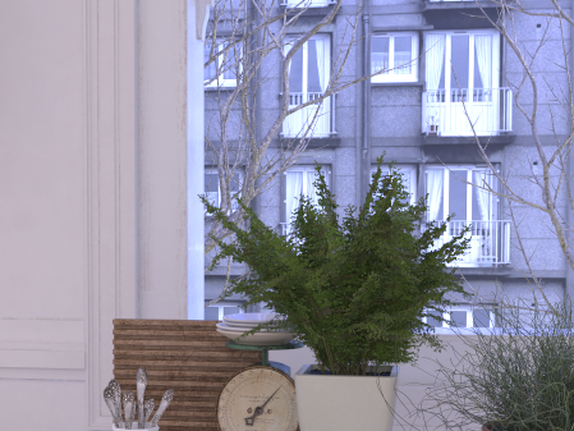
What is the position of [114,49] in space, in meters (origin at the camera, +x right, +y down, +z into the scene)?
(-0.37, -0.35, 2.44)

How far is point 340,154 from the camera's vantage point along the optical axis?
5736mm

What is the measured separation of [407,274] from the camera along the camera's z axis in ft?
5.87

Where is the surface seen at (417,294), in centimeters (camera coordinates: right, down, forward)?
(21, 13, 183)

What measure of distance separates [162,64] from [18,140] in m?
0.36

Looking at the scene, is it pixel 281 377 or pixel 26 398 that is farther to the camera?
pixel 26 398

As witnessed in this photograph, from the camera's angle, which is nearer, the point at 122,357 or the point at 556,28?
the point at 122,357

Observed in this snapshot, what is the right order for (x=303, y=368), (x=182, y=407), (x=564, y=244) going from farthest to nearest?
1. (x=564, y=244)
2. (x=182, y=407)
3. (x=303, y=368)

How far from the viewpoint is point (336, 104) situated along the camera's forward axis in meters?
5.74

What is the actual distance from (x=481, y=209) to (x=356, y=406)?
3.97 meters

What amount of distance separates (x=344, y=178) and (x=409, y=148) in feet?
1.15

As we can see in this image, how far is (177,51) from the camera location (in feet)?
8.10

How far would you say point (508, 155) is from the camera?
563 centimetres

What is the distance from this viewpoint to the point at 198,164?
8.48 feet

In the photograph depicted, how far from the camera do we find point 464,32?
5.67 meters

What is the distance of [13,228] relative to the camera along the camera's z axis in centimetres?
247

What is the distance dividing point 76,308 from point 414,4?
3.64 metres

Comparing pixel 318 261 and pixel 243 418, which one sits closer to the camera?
pixel 318 261

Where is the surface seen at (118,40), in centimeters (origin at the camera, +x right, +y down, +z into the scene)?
(-36, -37, 245)

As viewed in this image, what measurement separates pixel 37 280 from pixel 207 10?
712 millimetres

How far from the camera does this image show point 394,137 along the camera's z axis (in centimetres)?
570

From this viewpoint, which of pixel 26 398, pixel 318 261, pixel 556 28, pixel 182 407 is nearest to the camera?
pixel 318 261

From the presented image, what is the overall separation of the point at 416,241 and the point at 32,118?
1.06 meters
